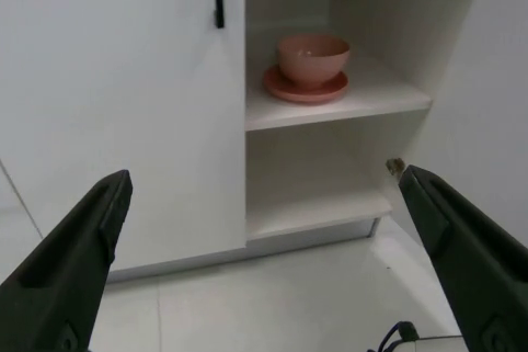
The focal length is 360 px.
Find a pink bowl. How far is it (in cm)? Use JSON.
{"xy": [316, 59], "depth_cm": 63.1}
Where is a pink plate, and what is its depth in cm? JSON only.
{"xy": [282, 88], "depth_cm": 66.3}
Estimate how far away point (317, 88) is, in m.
0.67
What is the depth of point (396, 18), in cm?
72.3
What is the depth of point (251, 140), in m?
1.00
